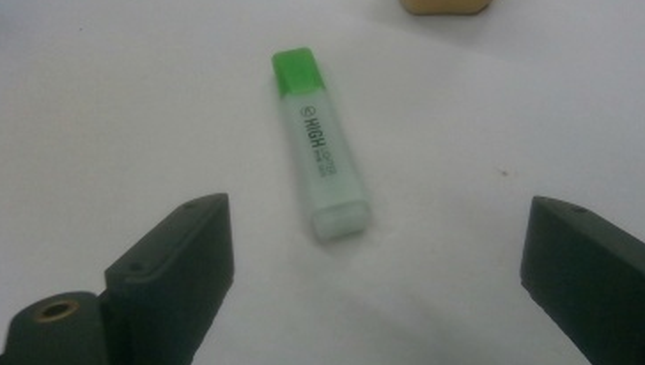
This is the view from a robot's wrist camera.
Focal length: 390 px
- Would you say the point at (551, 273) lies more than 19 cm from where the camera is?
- No
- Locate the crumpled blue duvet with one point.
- This image doesn't seem to have a crumpled blue duvet in it.
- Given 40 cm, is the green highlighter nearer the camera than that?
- Yes
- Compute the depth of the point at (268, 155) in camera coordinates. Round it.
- 19 cm
